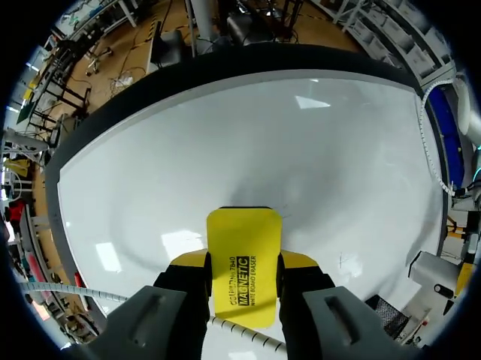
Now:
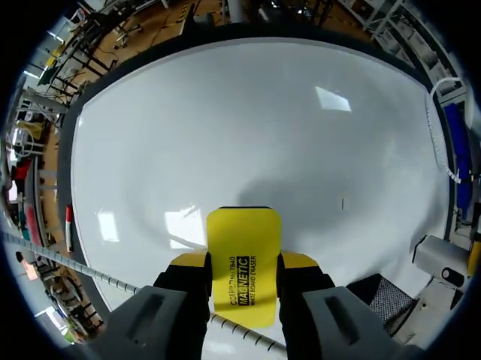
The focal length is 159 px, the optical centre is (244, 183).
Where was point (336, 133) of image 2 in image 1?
[334, 198]
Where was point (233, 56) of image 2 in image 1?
[210, 114]
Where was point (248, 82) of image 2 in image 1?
[234, 156]
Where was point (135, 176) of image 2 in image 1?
[139, 265]
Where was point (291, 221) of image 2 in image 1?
hidden
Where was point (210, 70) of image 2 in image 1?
[186, 139]
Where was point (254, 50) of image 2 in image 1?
[234, 101]
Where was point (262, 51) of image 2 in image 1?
[245, 101]
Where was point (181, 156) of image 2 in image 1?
[180, 250]
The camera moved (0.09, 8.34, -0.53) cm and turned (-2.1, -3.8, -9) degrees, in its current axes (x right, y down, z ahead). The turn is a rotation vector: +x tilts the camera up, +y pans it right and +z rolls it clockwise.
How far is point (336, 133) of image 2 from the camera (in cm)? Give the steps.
Same point in image 1: (334, 198)
Lens distortion: too large to triangulate
Estimated depth ≈ 15.1 cm
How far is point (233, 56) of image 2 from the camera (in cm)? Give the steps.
Same point in image 1: (210, 114)
Lens distortion: too large to triangulate
Estimated depth ≈ 15.6 cm
